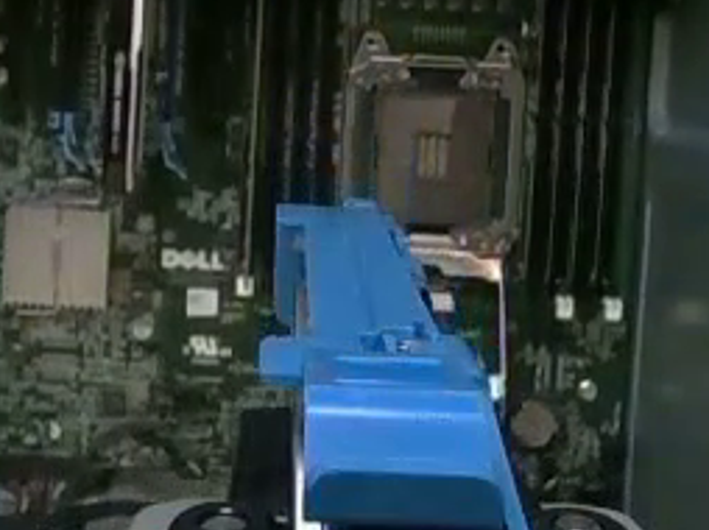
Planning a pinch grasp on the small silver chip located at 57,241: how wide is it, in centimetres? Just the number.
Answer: 4
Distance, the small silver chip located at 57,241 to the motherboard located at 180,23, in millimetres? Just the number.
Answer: 106
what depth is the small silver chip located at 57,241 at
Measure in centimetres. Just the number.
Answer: 46
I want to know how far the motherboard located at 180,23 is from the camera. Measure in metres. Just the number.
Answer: 0.46
